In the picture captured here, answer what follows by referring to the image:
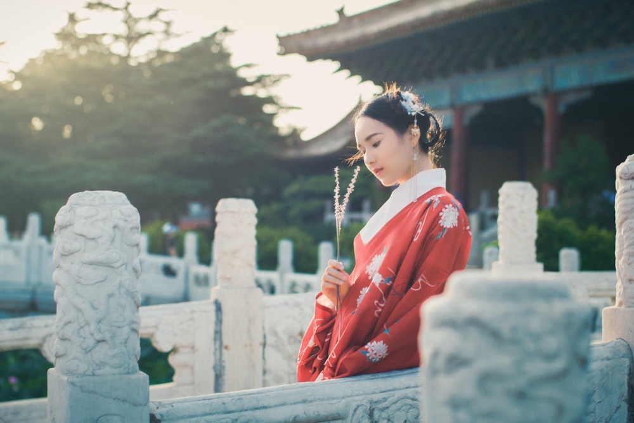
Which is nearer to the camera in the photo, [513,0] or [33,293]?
[513,0]

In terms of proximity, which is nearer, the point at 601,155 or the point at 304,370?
the point at 304,370

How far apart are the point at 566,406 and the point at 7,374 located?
265 inches

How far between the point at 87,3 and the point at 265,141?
277 inches

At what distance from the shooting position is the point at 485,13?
9.45m

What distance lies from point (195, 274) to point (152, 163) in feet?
20.4

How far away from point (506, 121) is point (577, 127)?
1.57m

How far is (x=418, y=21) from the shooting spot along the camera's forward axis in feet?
34.1

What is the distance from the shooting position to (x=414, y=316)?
2.14 metres

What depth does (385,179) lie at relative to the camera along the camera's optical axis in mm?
2418

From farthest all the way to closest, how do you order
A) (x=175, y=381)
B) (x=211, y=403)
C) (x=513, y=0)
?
(x=513, y=0), (x=175, y=381), (x=211, y=403)

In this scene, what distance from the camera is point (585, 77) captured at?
9734 mm

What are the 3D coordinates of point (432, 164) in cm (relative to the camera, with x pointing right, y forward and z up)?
(44, 254, 18)

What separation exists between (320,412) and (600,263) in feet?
20.5

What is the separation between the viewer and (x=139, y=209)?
53.1ft

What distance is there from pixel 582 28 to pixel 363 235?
8167 millimetres

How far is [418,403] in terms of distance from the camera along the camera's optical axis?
2.12m

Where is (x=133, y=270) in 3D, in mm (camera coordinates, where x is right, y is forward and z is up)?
(-571, 2066, -183)

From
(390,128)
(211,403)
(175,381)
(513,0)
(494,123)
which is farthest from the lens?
(494,123)

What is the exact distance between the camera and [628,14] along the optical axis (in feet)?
28.6

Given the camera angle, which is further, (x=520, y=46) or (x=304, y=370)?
(x=520, y=46)

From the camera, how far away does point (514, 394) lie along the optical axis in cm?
98

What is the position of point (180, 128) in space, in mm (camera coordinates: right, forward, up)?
(-3259, 15852, 1981)
